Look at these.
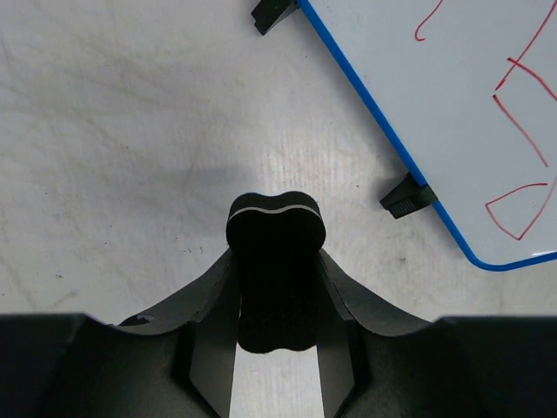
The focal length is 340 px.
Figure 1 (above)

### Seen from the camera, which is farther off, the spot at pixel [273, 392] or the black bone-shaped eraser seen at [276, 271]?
spot at pixel [273, 392]

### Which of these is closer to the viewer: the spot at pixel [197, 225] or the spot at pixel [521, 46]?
spot at pixel [521, 46]

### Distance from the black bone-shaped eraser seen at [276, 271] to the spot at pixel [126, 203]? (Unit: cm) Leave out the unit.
12.6

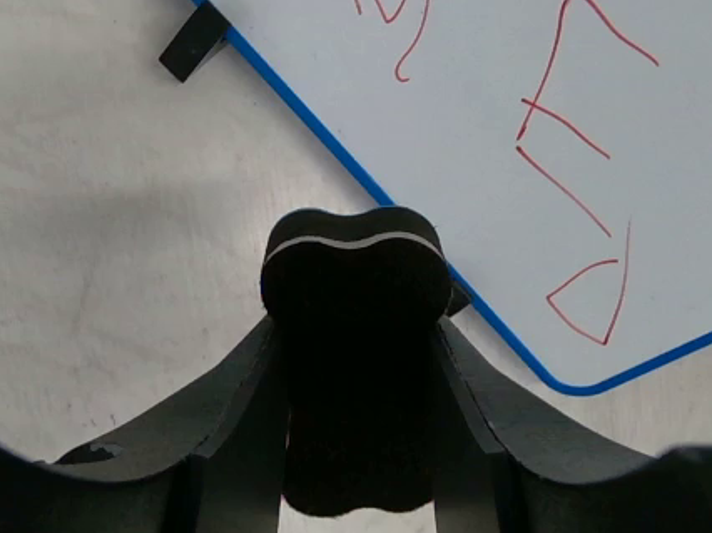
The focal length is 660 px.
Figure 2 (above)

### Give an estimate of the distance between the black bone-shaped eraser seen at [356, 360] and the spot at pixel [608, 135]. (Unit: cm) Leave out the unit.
15.7

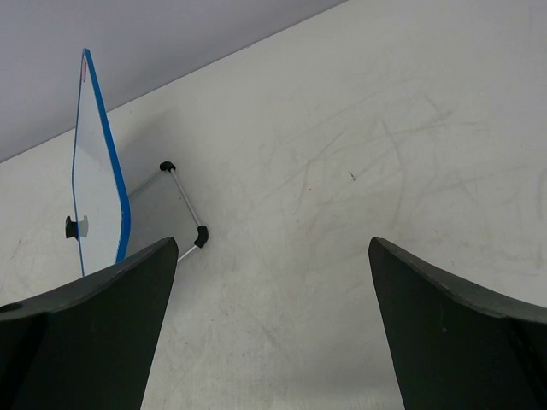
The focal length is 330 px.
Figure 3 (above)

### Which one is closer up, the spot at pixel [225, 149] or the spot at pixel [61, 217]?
spot at pixel [225, 149]

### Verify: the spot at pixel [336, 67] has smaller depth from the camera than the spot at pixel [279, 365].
no

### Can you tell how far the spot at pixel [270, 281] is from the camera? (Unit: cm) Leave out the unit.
32.0

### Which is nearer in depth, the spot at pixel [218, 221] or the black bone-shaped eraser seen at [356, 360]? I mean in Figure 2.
black bone-shaped eraser seen at [356, 360]

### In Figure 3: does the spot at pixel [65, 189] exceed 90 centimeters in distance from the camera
no

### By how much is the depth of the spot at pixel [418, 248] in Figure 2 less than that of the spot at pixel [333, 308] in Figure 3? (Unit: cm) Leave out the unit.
15.2

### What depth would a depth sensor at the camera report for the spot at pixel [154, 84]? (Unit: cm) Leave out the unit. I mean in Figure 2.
26.8

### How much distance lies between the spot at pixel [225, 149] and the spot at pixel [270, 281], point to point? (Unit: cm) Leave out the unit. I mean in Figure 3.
19.1

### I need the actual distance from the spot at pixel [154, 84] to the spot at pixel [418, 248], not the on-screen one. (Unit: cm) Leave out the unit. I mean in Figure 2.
18.0

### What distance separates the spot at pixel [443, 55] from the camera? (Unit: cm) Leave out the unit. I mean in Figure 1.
18.2

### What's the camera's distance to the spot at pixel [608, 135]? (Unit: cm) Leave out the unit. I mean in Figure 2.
24.5

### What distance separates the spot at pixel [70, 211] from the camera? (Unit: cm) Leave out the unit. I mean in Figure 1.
21.0

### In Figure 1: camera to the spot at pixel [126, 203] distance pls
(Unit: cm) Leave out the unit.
21.5

